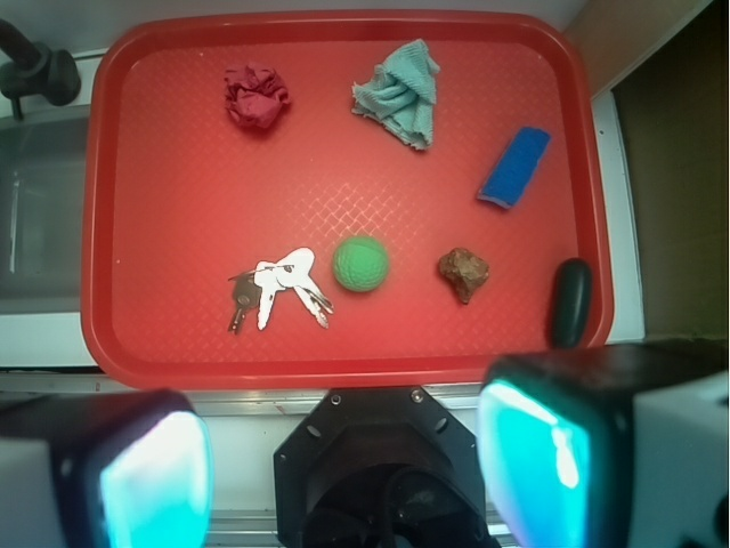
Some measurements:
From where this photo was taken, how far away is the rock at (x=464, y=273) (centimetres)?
27.5
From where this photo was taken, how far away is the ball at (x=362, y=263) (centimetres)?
25.8
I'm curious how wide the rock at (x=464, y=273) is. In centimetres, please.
3.5
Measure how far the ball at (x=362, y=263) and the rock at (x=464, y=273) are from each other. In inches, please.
3.1
